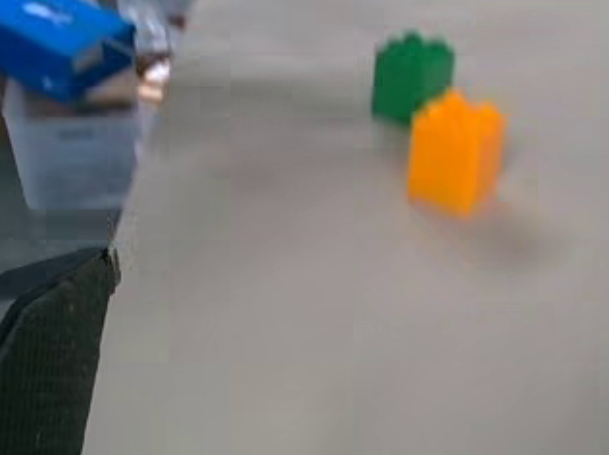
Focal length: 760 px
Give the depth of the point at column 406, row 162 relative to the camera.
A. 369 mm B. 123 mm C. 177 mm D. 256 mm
A.
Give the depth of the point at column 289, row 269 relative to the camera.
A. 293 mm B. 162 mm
A.
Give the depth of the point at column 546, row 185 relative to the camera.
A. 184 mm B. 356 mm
B.
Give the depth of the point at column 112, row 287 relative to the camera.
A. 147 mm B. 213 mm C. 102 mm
C.
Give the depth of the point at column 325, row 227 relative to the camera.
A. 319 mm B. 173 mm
A.
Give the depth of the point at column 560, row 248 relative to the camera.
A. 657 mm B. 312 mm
B.
